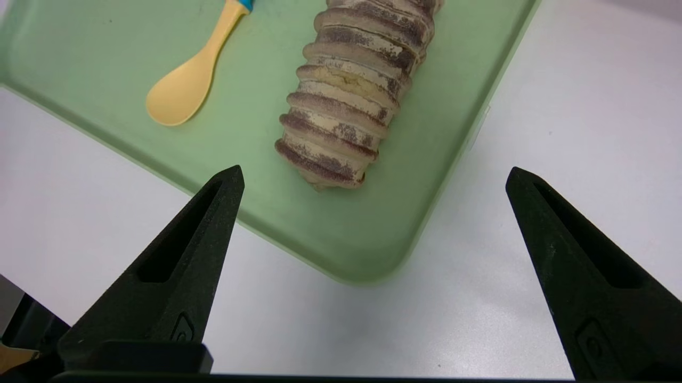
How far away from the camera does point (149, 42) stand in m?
0.268

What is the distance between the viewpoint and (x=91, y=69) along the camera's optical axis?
277 millimetres

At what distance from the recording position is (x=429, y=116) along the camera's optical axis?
0.727 feet

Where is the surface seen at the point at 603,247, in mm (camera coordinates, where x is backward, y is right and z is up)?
(-82, 62, -13)

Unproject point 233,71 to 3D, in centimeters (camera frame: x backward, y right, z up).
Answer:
(-25.1, -8.0, 8.9)

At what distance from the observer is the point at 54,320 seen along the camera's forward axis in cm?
40.8

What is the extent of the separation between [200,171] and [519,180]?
0.214 m

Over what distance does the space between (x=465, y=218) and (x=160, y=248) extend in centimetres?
17.9

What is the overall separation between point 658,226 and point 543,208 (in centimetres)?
16.0

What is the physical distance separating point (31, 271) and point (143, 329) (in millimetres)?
308

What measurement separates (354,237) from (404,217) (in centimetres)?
3.5

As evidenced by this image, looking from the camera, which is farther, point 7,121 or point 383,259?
point 7,121

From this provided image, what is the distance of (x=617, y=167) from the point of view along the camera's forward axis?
20.1 cm

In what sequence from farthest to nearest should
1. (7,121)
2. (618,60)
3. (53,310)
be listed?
1. (7,121)
2. (53,310)
3. (618,60)

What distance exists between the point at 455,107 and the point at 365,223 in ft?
0.307

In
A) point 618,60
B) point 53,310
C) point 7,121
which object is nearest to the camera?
point 618,60

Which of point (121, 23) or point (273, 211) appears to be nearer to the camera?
point (273, 211)

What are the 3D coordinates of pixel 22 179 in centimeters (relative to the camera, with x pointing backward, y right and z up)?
(-28.5, -26.8, 1.2)

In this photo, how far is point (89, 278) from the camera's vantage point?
0.872 ft

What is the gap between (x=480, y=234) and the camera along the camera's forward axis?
0.697 feet

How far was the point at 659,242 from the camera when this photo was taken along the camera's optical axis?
0.636 feet

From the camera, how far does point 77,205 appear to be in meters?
0.273
